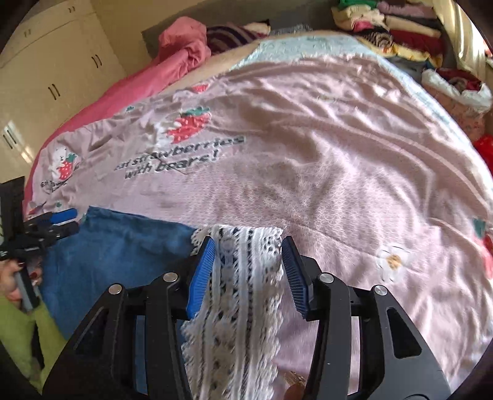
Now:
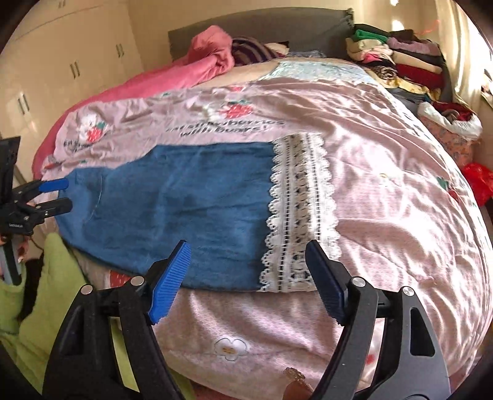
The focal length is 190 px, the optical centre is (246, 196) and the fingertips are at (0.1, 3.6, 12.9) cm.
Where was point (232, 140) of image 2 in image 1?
[171, 185]
